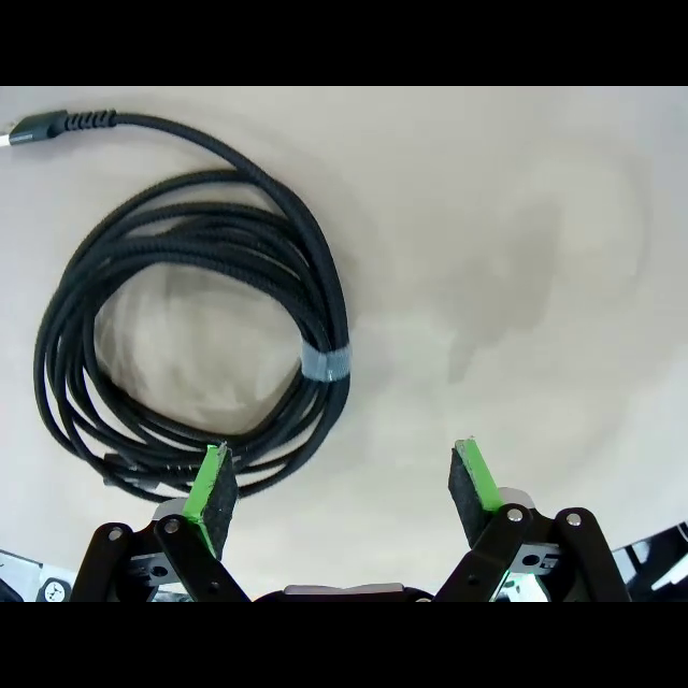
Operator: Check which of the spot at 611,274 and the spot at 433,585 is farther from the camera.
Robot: the spot at 433,585
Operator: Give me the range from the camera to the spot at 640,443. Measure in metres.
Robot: 0.224 m
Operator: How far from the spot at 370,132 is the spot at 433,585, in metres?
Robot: 0.344 m
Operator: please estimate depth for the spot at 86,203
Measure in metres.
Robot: 0.116 m
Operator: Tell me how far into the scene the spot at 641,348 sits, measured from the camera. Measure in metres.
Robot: 0.175 m
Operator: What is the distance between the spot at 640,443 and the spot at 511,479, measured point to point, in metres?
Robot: 0.115 m
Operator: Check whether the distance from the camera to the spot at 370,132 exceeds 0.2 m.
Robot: nope
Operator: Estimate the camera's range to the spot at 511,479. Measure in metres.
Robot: 0.220 m
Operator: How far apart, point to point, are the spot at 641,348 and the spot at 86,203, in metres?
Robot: 0.276 m
